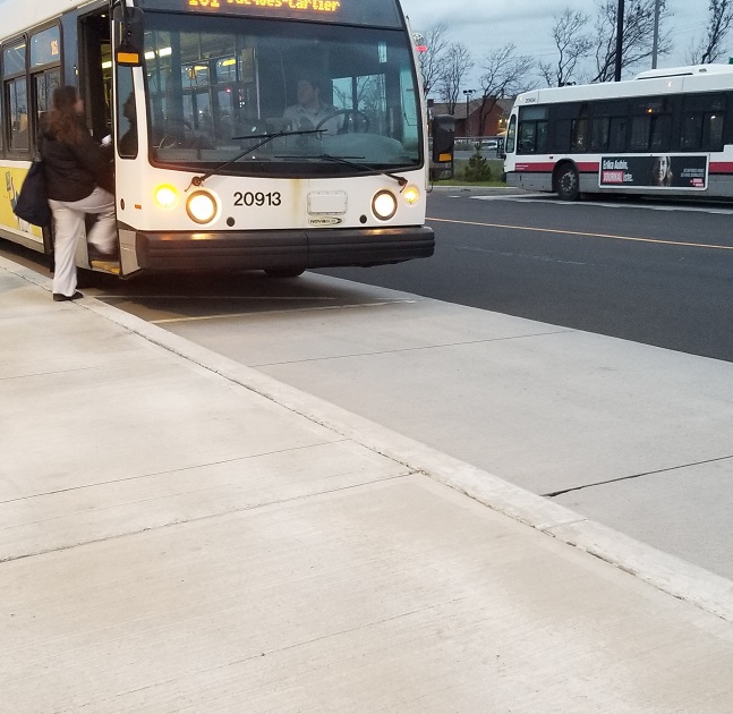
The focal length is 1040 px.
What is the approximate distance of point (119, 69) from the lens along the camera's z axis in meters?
8.56

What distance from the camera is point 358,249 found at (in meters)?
9.28

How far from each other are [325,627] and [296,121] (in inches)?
248

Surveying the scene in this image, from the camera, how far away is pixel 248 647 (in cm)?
324

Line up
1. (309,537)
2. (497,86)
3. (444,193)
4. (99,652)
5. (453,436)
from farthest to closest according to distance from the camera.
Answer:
(497,86)
(444,193)
(453,436)
(309,537)
(99,652)

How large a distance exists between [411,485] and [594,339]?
13.0 feet

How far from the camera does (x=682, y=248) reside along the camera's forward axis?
49.8 feet

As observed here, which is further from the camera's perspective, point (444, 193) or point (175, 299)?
point (444, 193)

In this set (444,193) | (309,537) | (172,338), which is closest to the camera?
(309,537)

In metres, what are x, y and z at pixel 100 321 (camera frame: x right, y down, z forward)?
(-2.21, -0.30, 8.72)

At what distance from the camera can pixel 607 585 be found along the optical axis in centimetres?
359

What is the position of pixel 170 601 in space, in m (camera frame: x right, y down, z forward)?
(-0.66, 0.83, 3.57)

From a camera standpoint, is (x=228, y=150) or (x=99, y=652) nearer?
(x=99, y=652)

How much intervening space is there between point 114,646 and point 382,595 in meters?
0.89

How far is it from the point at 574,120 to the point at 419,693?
26.4m

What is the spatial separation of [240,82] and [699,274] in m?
6.34

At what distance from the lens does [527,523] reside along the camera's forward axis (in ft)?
13.6

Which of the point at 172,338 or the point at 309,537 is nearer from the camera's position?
the point at 309,537

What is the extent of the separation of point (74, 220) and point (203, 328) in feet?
5.39

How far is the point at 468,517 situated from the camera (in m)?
4.23

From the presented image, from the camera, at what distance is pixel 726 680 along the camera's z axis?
2986 millimetres

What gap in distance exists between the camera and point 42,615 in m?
3.48

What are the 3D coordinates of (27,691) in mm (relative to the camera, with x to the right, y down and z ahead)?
(-968, 957, 3017)
